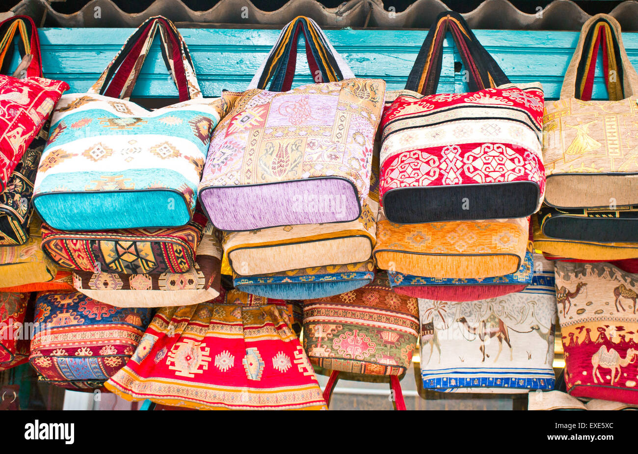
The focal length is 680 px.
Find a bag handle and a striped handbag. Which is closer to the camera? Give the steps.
Bag handle: at (137, 55), depth ≈ 175.9 cm
Striped handbag: at (127, 146), depth ≈ 145.8 cm
Compare the depths: 145.8 < 175.9
Closer to the camera: striped handbag
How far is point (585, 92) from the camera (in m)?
1.698
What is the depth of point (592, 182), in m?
1.441
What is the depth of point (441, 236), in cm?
147.5
